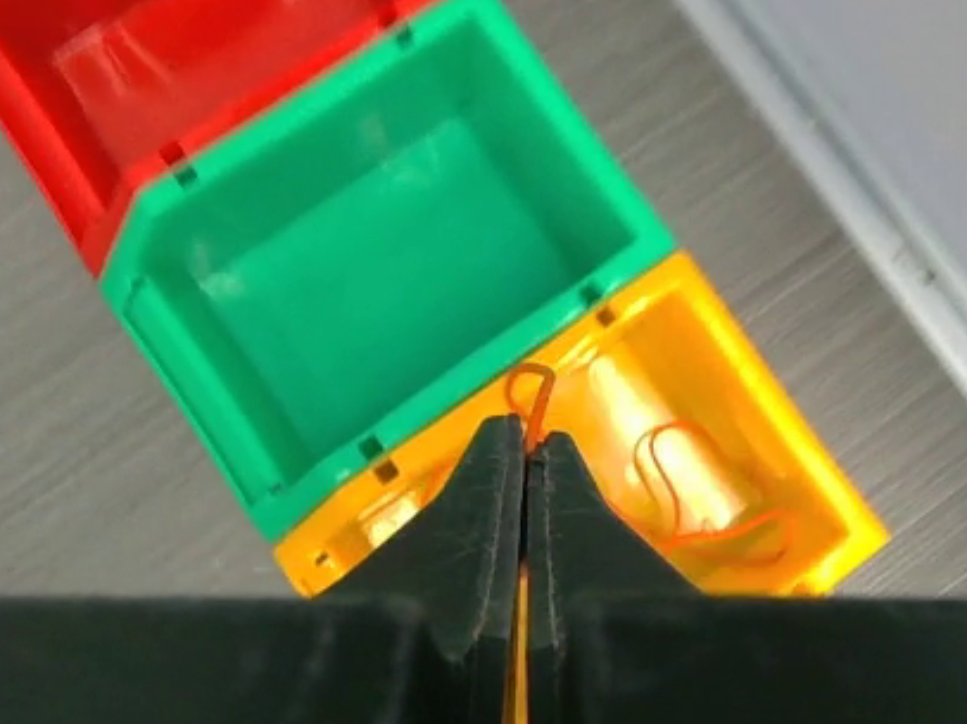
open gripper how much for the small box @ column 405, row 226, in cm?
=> I'd put it at 11.9 centimeters.
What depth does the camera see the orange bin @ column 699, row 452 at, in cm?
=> Looks like 38.3 centimeters.
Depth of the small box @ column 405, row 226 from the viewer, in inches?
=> That's 15.5 inches.
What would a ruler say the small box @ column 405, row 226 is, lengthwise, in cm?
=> Approximately 18.1 centimeters.
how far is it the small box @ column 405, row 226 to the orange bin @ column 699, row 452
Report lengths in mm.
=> 155 millimeters or so.
